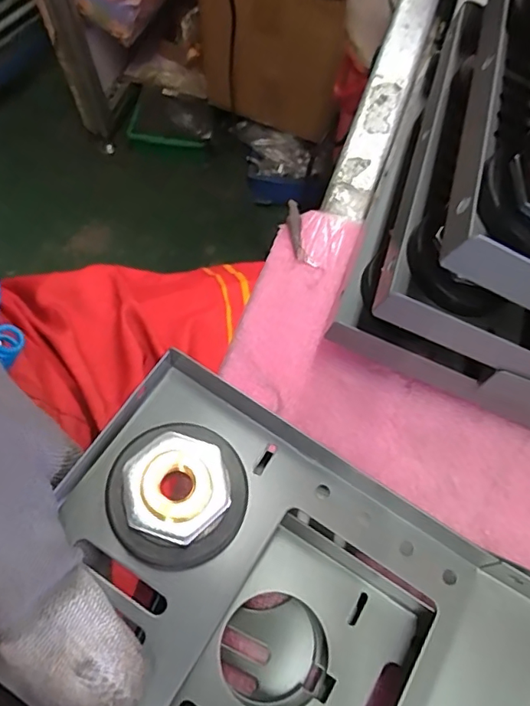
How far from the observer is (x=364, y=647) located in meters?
0.157

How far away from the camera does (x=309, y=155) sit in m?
1.149

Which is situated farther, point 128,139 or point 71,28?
point 128,139

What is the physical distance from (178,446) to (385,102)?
0.743 ft

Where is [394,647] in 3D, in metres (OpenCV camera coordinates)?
(0.038, 0.087, 0.157)

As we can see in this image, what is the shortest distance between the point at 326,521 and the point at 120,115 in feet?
4.334

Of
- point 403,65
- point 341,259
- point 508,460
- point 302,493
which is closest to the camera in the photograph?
point 302,493

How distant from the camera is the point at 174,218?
4.248 ft

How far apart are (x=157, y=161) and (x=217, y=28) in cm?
34.7

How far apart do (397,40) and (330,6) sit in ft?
2.139

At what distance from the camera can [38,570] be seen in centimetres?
11.7

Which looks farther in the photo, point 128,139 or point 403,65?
point 128,139

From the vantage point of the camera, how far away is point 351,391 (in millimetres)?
208

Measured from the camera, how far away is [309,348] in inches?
8.52

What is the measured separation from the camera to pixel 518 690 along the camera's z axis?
5.50 inches

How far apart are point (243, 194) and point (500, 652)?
44.80 inches

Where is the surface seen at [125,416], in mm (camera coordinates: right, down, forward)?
(-40, 19, 155)

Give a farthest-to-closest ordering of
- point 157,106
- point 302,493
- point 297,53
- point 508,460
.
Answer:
1. point 157,106
2. point 297,53
3. point 508,460
4. point 302,493

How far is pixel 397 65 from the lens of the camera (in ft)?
0.965

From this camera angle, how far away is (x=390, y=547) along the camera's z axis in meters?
0.153

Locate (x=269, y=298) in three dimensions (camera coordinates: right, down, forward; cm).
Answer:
(0.2, -2.3, 22.6)

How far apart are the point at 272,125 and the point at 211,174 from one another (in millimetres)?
172

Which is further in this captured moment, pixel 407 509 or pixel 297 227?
pixel 297 227
